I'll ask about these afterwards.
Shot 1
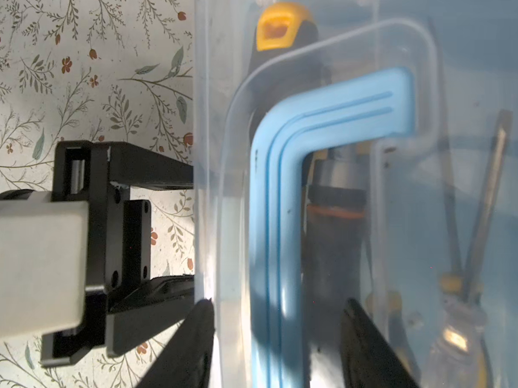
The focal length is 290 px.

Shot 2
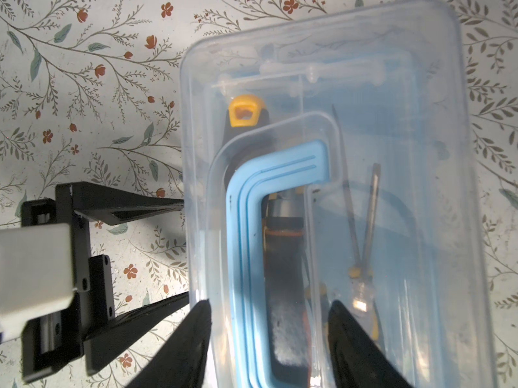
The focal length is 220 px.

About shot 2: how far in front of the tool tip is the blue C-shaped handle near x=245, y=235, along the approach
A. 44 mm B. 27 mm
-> B. 27 mm
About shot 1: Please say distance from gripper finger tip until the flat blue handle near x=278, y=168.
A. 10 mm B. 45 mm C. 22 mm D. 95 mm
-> B. 45 mm
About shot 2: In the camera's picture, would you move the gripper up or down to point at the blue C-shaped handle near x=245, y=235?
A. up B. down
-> A. up
